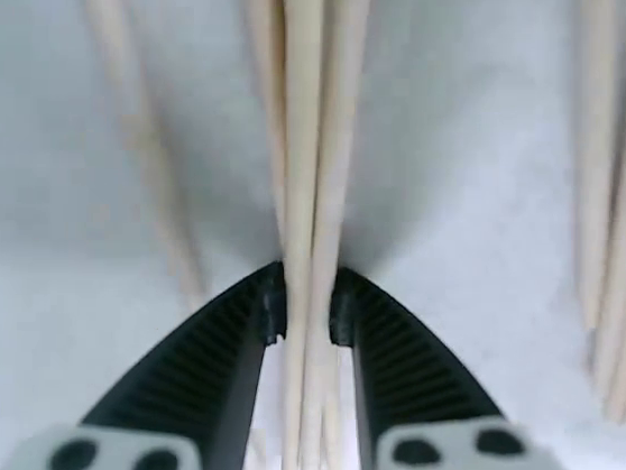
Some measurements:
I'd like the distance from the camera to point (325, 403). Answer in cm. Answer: That's 15.0 cm.
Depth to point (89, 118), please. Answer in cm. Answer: It's roughly 10.4 cm from the lens.
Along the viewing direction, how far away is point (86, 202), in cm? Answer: Depth: 11.8 cm.
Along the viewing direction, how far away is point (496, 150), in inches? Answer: Close to 4.1 in.
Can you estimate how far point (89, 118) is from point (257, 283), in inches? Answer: Approximately 2.0 in.
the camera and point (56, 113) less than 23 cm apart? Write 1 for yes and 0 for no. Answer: 1
